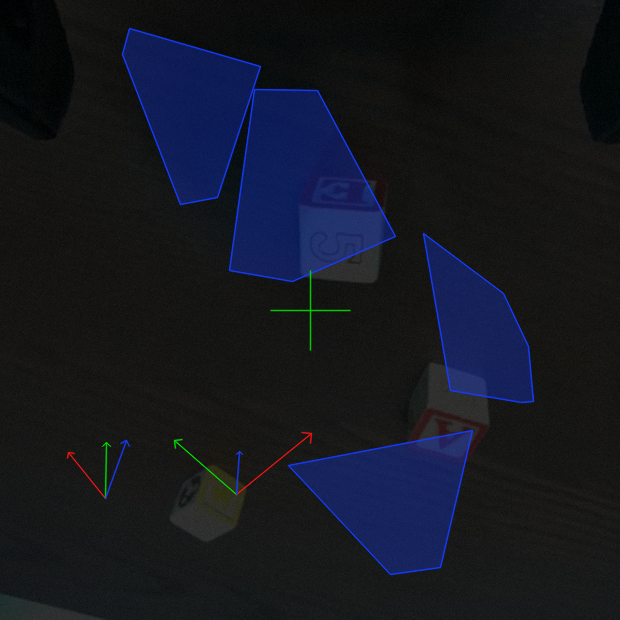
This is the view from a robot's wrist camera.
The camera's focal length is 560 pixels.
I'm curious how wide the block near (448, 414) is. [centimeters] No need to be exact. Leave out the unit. 4
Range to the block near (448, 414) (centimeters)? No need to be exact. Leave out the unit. 25
